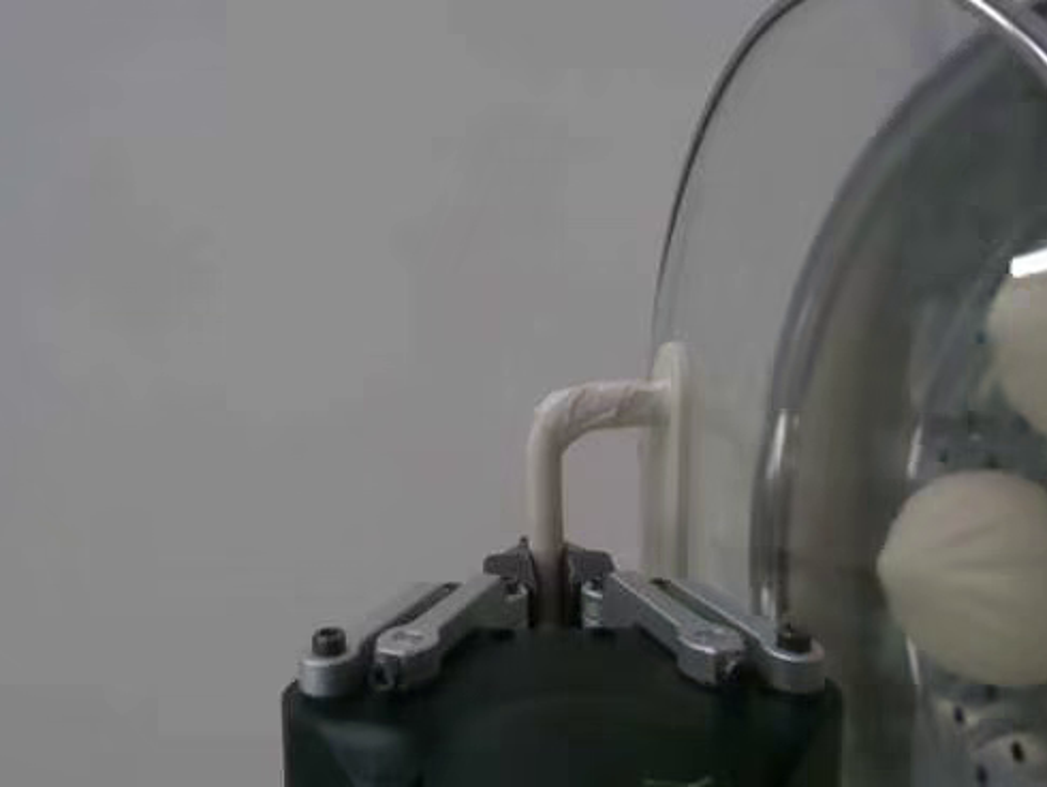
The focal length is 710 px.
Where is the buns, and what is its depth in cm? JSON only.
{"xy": [981, 578], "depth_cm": 24.1}
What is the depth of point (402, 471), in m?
0.548
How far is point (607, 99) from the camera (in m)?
0.610
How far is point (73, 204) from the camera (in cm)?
56.6
